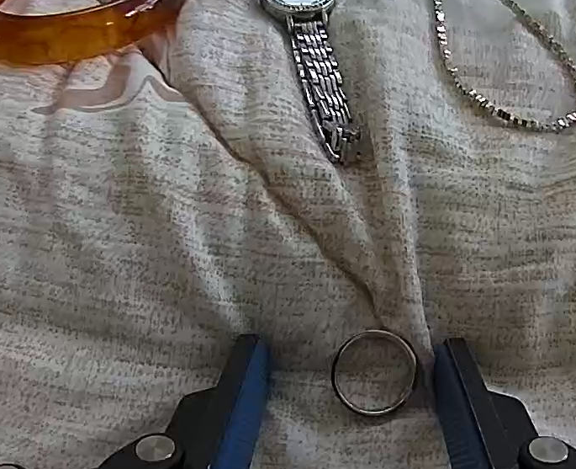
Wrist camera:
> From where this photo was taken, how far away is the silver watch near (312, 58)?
roughly 13.8cm
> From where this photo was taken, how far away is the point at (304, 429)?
roughly 10.3cm
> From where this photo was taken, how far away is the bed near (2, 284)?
roughly 11.1cm
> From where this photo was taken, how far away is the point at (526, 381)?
roughly 10.3cm
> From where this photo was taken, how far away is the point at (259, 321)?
roughly 11.0cm
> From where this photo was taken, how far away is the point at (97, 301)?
roughly 11.0cm
